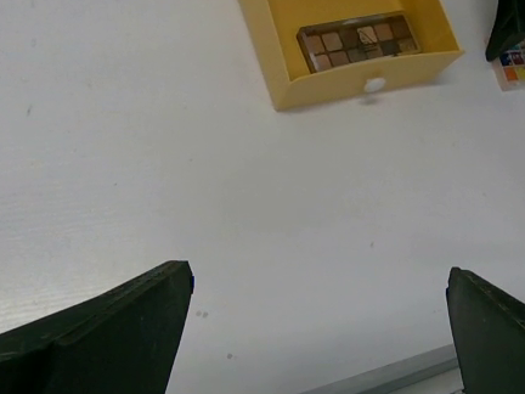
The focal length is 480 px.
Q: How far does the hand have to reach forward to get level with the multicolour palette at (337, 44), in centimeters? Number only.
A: 36.0
